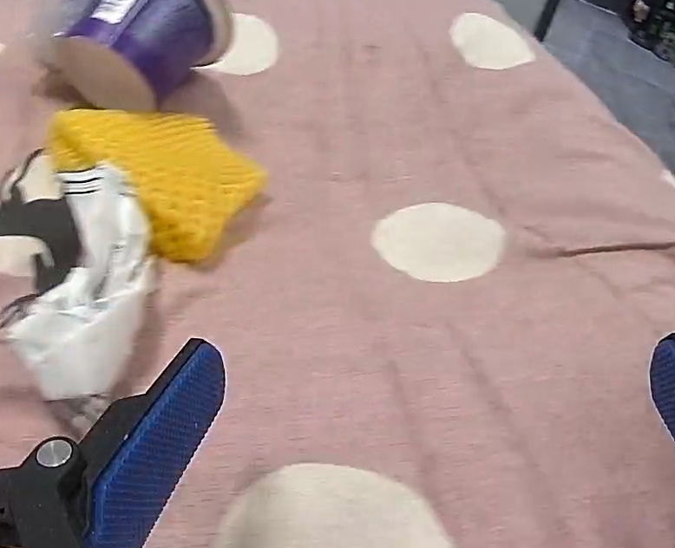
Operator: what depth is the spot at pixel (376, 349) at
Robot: It's 7.6 inches away.
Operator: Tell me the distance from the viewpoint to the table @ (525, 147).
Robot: The table @ (525, 147) sits about 12.2 inches away.
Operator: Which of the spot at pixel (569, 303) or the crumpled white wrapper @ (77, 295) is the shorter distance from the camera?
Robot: Going with the crumpled white wrapper @ (77, 295).
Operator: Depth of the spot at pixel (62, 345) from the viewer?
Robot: It's roughly 5.6 inches from the lens.
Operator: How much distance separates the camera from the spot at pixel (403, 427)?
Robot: 6.5 inches, roughly.
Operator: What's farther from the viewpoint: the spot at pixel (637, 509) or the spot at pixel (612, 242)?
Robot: That's the spot at pixel (612, 242).
